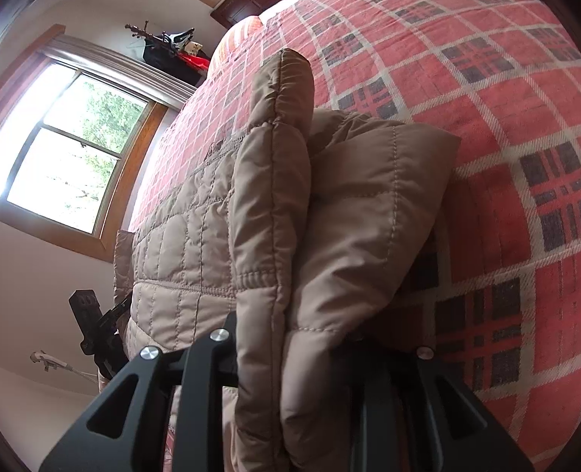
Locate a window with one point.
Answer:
[71, 139]

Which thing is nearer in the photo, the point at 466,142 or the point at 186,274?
the point at 466,142

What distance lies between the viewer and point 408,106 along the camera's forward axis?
12.1 centimetres

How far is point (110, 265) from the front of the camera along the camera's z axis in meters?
1.27

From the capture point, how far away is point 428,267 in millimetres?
97

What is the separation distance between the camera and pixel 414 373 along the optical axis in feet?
0.21

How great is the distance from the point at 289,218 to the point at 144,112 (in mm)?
2355

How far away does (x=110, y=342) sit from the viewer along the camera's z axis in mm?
293

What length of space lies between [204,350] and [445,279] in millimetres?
107

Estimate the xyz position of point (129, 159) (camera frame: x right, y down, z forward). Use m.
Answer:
(-1.292, -0.619, 1.461)

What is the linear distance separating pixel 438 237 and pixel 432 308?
1.35 inches

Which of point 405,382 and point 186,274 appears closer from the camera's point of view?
point 405,382

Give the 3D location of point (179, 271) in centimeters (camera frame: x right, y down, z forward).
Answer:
(-10.3, 3.3, 19.5)

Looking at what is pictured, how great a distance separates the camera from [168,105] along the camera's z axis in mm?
1686

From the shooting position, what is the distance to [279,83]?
9.3 cm

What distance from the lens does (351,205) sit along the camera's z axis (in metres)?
0.09

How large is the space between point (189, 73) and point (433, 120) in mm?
2563

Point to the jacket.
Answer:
(196, 245)
